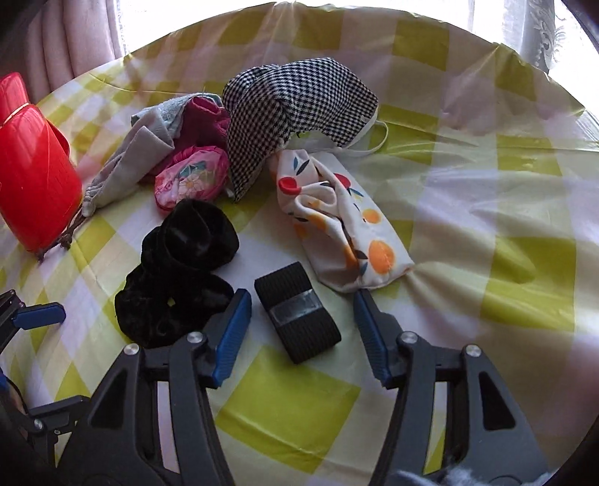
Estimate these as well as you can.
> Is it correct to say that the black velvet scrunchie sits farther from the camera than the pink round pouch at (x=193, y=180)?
No.
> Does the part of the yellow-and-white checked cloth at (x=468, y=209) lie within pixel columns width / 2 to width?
Yes.
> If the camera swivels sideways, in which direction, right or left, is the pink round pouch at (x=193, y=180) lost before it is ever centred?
Right.
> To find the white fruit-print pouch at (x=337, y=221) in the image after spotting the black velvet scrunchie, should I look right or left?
Right.
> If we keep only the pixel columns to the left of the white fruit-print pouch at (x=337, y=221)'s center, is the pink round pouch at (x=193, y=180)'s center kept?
Yes.
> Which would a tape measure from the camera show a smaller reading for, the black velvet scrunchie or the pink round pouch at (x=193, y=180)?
The black velvet scrunchie.
